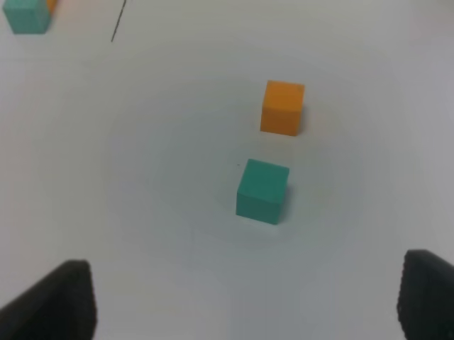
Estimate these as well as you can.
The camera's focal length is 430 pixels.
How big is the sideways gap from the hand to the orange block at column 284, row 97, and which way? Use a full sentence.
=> The lateral move that lines the hand up with the orange block at column 284, row 97 is 5.9cm right.
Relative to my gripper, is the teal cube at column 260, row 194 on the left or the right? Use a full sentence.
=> To grasp the teal cube at column 260, row 194, the jaws have to slide right.
